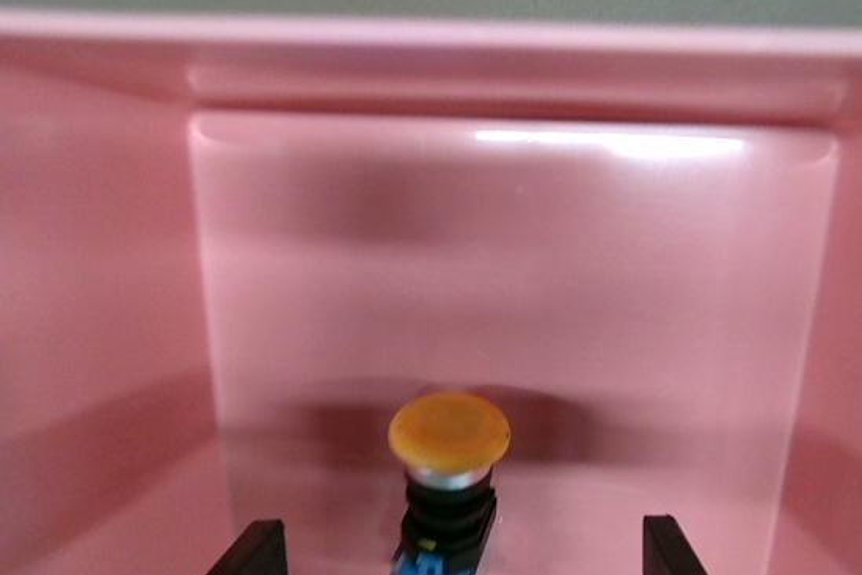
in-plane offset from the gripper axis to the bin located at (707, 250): right: 8.2cm, up: 7.5cm
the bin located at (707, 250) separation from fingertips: 12.5cm
